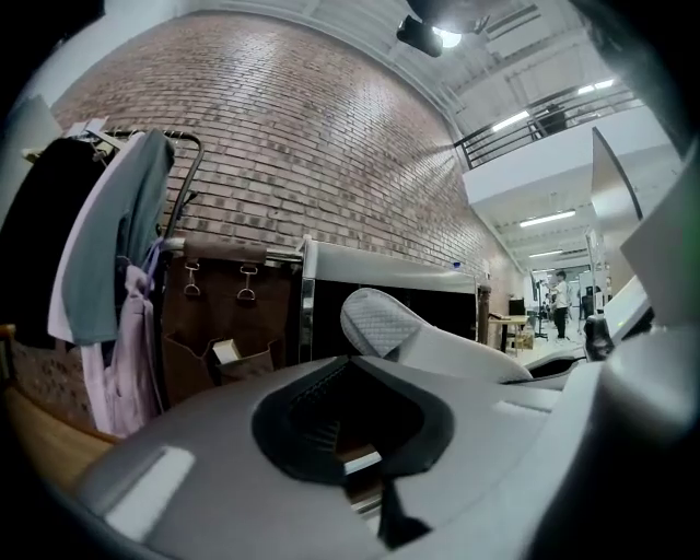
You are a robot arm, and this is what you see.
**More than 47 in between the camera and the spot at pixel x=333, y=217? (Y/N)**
N.

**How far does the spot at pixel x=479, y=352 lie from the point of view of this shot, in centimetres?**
Around 14.8 cm.

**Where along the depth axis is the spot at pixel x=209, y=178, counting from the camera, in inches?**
Around 22.2 in.

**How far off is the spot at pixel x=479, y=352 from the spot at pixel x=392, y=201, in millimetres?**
Around 1252 mm.

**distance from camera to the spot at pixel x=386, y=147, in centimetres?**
Around 127.4 cm.

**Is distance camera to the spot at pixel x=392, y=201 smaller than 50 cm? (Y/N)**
N.

